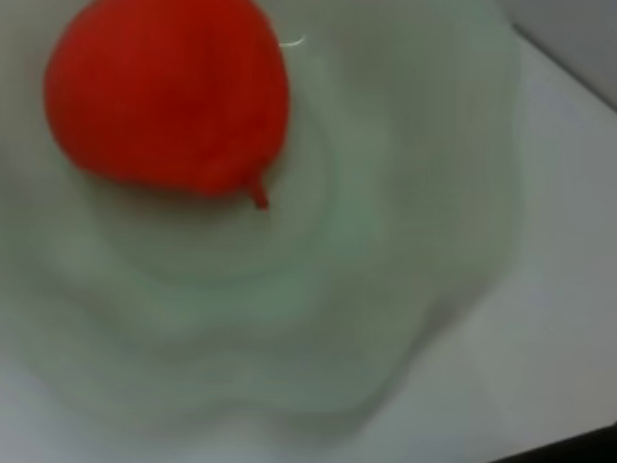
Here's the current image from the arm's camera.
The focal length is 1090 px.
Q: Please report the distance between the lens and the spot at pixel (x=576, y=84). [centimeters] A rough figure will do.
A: 44cm.
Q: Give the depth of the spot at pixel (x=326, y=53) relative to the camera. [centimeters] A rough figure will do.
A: 43cm.
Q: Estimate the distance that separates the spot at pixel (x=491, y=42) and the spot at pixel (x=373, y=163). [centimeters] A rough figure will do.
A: 6cm.
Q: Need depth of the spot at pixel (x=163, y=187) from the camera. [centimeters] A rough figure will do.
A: 41cm.
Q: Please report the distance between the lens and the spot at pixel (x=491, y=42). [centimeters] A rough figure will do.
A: 38cm.
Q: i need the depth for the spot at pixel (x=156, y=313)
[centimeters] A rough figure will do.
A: 39cm.
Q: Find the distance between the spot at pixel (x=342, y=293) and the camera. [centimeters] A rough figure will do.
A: 39cm.
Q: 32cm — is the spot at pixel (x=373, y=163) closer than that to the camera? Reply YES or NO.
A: NO.
